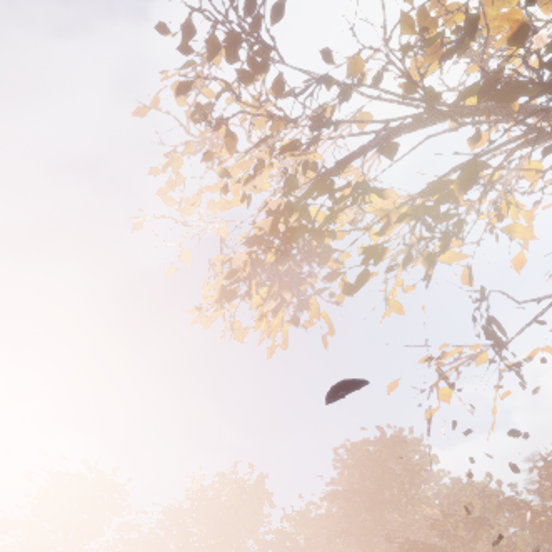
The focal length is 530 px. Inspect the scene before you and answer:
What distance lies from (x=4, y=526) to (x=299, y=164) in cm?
6317

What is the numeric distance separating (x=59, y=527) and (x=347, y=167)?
62540mm

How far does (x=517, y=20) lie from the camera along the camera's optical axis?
11822mm

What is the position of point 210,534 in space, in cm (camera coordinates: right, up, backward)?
(-812, -3141, -6220)

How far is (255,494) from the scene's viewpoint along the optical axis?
224 ft

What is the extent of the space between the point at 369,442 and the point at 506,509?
1287 cm

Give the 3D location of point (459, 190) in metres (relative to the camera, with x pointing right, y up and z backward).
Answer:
(4.80, 2.21, -14.91)

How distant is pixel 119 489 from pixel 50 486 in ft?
28.5

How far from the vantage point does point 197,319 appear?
23850mm

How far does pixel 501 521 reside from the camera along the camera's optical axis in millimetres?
51872

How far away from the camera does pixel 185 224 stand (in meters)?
21.6

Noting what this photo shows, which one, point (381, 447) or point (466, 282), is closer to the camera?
point (466, 282)

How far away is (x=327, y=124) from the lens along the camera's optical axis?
18.0 m

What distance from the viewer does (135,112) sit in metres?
19.9

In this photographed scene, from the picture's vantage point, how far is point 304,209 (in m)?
19.9

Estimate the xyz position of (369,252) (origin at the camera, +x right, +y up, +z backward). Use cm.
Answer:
(357, 85, -2166)

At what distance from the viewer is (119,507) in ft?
212

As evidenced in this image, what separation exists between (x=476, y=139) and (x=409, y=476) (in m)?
41.9

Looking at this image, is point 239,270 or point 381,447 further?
point 381,447

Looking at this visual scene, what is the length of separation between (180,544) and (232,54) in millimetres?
59256
